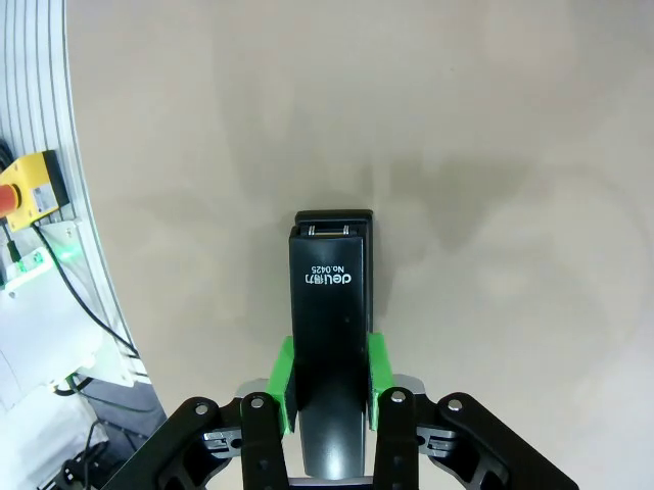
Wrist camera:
> Estimate depth: the point at [564, 207]. I need it in mm.
134
> How far back from the lens is the point at [26, 138], in mm?
356
> Tell me how far into the scene the point at [15, 277] sits, measured from the camera. I need it in mm.
345
